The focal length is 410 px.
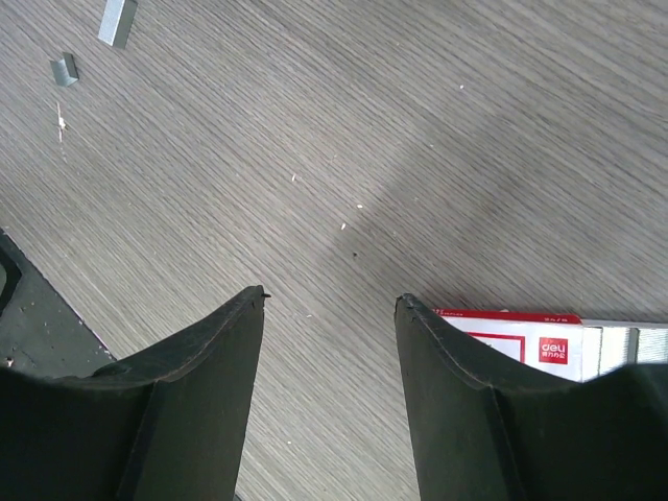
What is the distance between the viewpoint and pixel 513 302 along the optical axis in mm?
171

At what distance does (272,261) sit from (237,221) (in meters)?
0.03

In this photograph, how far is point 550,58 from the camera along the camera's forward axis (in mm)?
153

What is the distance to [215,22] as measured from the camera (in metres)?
0.20

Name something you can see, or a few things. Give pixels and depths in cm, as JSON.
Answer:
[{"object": "red-and-white box", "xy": [522, 340], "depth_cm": 16.0}]

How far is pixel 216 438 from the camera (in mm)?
92

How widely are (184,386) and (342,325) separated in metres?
0.13

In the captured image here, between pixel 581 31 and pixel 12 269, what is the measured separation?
362 mm

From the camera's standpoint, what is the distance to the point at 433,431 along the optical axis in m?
0.09

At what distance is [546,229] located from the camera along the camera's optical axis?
16.2 centimetres

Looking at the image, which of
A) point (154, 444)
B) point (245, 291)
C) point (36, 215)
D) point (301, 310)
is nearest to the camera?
point (154, 444)

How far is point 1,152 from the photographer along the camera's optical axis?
0.28m

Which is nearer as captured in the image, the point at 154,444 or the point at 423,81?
the point at 154,444

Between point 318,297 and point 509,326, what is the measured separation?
0.291 ft

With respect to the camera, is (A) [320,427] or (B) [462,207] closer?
(B) [462,207]

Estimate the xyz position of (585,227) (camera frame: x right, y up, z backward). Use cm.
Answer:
(9.6, 0.9, -15.7)

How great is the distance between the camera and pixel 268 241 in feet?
0.69

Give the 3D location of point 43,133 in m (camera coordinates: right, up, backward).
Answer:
(-0.189, 0.076, -0.262)
